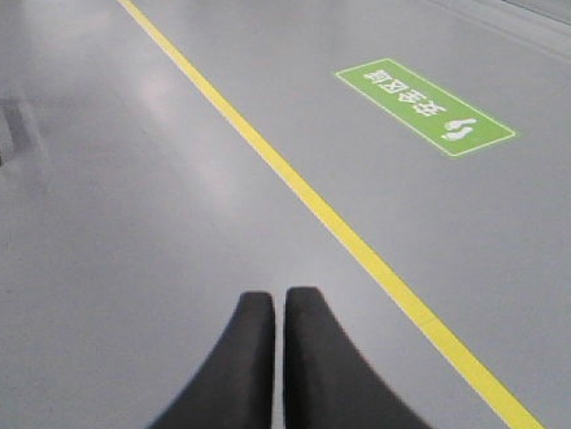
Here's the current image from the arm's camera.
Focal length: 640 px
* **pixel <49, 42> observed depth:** 2.85 m.
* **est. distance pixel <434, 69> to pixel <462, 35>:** 0.39 m.
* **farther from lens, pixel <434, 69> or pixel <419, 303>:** Pixel <434, 69>.
